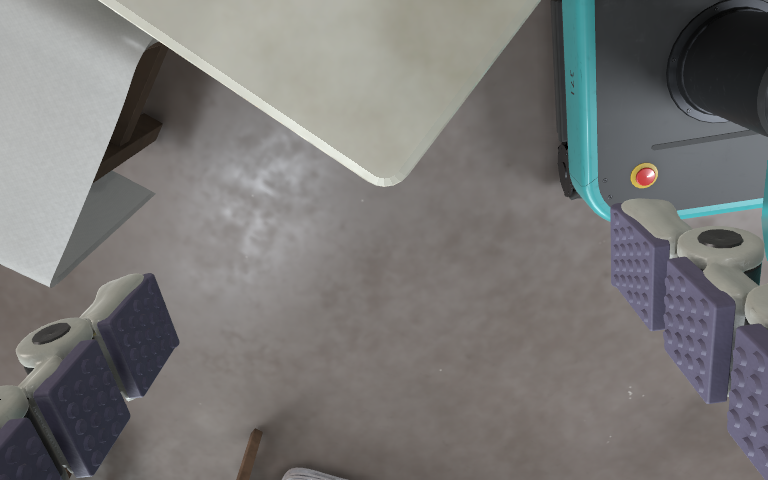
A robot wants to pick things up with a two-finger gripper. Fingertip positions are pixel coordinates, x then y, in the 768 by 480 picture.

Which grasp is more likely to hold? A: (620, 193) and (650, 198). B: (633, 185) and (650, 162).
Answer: B

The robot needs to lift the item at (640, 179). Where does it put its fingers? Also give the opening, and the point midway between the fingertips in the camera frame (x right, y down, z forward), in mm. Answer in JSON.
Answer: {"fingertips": [[632, 187], [656, 163]], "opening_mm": 57, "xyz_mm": [462, -114, 1018]}

